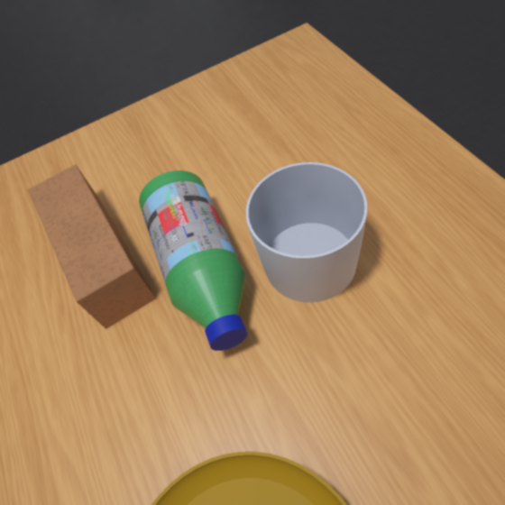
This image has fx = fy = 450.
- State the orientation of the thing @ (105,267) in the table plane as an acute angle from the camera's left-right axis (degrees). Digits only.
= 58
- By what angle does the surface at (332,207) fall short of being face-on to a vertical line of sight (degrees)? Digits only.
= 87
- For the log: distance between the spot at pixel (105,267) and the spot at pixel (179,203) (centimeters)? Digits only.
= 7.9
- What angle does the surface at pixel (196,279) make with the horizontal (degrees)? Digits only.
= 32
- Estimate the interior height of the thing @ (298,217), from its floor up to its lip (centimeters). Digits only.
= 7.4
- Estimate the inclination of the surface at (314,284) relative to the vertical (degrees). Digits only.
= 3
